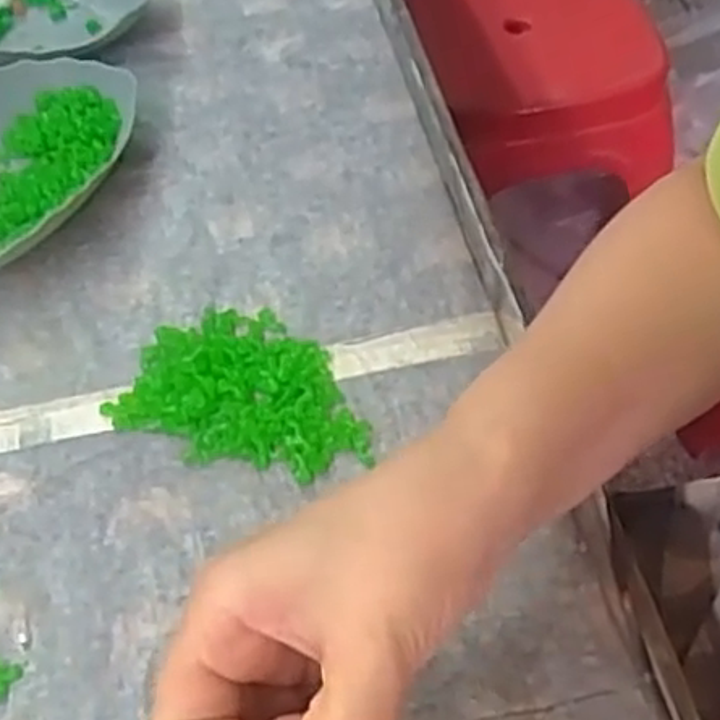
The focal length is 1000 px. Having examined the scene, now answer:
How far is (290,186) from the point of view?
0.487 meters

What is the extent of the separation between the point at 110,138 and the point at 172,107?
0.044 metres

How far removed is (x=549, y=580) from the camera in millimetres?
362

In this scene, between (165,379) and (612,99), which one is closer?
(165,379)

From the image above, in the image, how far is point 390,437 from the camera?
397 millimetres

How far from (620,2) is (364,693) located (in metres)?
0.942

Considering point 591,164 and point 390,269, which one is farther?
point 591,164

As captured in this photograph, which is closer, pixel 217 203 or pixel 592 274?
pixel 592 274

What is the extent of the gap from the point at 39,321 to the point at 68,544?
116mm

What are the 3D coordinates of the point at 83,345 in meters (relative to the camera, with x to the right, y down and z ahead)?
(-0.122, -0.007, 0.433)

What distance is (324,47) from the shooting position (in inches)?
21.57

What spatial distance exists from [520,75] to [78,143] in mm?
602

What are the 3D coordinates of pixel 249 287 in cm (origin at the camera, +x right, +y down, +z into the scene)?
(-5.0, -3.3, 44.8)

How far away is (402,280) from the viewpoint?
17.61 inches

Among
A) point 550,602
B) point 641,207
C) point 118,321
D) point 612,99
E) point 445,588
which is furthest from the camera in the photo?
point 612,99

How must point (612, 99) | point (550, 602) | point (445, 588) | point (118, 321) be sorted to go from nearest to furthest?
point (445, 588)
point (550, 602)
point (118, 321)
point (612, 99)

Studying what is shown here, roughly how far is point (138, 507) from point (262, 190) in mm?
177

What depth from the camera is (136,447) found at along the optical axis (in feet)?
1.317

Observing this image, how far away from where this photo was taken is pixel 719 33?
1121mm

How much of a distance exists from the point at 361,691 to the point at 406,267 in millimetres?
242

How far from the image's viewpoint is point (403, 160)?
1.623ft

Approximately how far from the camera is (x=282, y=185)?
48.7cm

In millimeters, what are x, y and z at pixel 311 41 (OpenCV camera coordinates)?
(-28, -179, 553)
